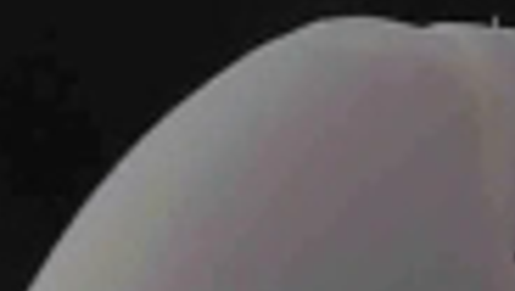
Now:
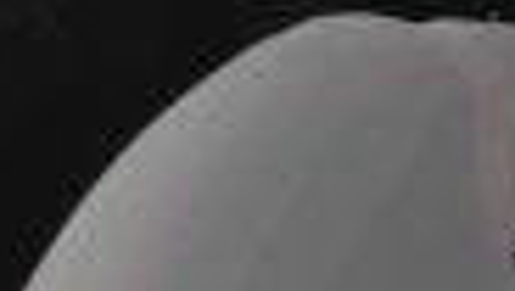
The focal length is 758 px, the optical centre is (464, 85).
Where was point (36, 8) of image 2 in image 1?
out of view
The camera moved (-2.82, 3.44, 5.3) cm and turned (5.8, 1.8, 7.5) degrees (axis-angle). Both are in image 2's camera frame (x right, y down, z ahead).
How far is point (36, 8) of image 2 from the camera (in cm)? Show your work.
Match in image 1: out of view, so can't triangulate
Depth by eye ≈ 80.3 cm
